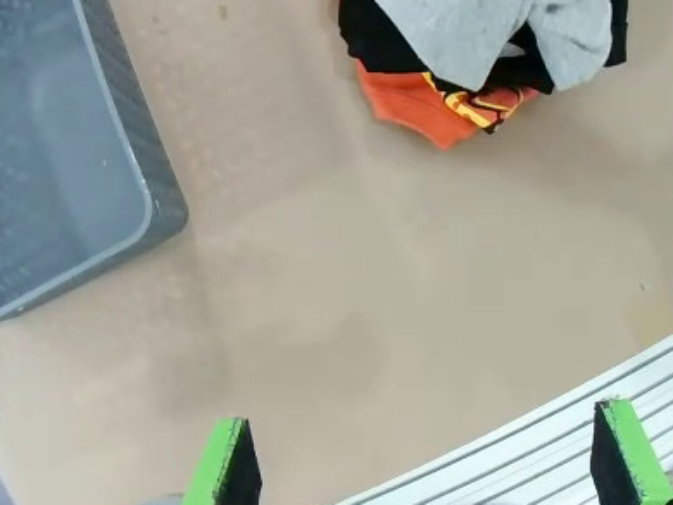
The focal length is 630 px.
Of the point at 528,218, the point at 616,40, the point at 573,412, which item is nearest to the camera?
the point at 616,40

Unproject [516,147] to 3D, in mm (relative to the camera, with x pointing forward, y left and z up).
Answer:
(483, -145, 85)

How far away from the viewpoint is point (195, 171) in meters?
0.490

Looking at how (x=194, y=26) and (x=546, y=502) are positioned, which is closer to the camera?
(x=194, y=26)

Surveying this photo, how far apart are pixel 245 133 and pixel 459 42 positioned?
0.195 metres

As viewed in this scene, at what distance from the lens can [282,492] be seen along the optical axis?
495 mm

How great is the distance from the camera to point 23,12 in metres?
0.487

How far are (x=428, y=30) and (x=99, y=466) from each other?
0.439 meters

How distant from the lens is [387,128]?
48.6cm

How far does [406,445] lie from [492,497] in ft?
0.700

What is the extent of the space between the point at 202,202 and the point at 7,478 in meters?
0.322

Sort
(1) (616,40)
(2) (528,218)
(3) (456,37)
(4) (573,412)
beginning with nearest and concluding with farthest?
(3) (456,37) < (1) (616,40) < (2) (528,218) < (4) (573,412)

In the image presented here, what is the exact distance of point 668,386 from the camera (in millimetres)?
628

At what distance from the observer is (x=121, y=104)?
392 mm

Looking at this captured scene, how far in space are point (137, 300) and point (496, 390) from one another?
0.301 metres

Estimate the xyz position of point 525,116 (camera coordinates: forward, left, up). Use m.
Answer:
(0.483, -0.152, 0.111)

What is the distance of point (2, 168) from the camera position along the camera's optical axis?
0.491 m

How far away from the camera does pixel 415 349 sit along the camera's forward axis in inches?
19.26

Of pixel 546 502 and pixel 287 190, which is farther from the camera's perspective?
pixel 546 502

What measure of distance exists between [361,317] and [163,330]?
0.162 meters

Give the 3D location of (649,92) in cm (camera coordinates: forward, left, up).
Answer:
(47.9, -26.8, 13.9)

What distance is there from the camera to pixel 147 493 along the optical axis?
49.9 cm
